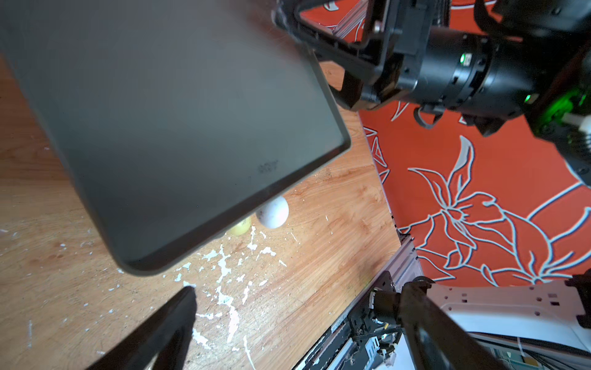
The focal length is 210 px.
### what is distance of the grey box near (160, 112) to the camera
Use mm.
111 mm

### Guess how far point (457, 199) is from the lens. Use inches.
24.4 in

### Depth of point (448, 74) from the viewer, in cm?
16.0 cm

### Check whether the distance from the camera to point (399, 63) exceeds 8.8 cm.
Yes

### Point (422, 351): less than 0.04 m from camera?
No

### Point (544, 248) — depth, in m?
0.513 m

